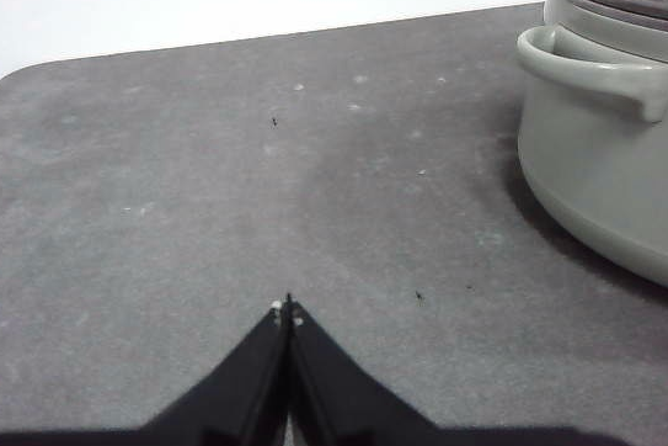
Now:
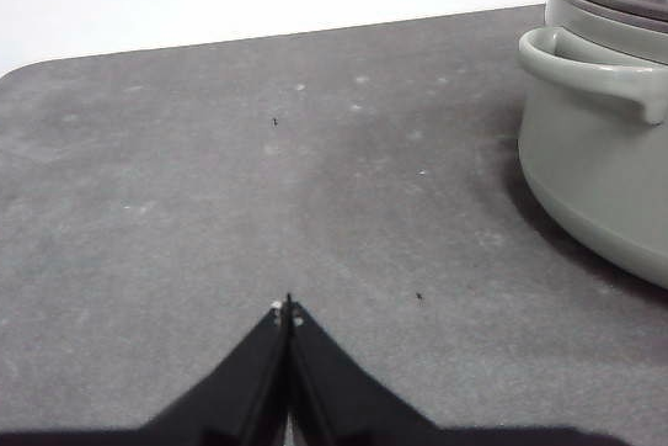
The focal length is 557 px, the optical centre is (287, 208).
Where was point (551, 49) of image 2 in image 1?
[550, 48]
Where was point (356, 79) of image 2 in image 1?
[355, 79]
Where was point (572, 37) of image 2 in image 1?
[571, 35]
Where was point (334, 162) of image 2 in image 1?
[333, 161]
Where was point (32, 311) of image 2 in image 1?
[32, 313]
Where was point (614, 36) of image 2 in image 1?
[613, 34]
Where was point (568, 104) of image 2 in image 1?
[567, 102]
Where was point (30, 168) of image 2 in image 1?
[29, 169]
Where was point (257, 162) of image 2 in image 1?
[257, 162]
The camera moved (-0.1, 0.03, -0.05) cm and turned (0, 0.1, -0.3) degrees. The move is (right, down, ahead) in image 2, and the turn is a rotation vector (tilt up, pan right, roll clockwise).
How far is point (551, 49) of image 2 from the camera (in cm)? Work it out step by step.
In image 1: (550, 48)
Lens distortion: small
Corrected for the turn = (550, 48) rotated by (0, -0.1, 0.3) degrees = (550, 50)
Disparity in x = 550 − 551 = -1 px, too small to triangulate
Estimated depth ≈ 28.4 cm
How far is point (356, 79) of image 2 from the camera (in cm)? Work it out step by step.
In image 1: (355, 79)
Lens distortion: small
Corrected for the turn = (355, 79) rotated by (0, -0.1, 0.3) degrees = (355, 79)
Disparity in x = 355 − 356 = -1 px, too small to triangulate
Estimated depth ≈ 59.0 cm
